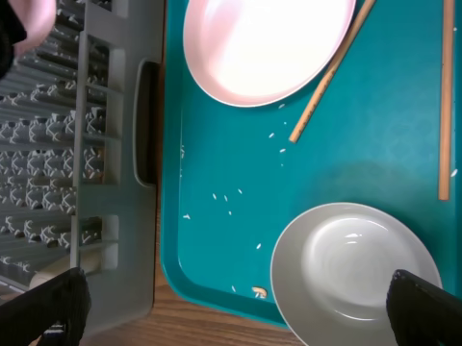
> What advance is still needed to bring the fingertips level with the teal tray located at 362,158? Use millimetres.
approx. 177 mm
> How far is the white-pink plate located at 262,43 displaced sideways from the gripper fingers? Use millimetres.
right by 24 mm
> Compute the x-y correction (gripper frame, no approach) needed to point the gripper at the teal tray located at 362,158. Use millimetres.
right by 106 mm, then down by 29 mm
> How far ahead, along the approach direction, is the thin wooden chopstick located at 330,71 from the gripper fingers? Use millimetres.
approx. 221 mm
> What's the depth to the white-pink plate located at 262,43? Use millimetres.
approx. 319 mm
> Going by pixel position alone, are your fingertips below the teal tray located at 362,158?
yes
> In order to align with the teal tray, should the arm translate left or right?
right
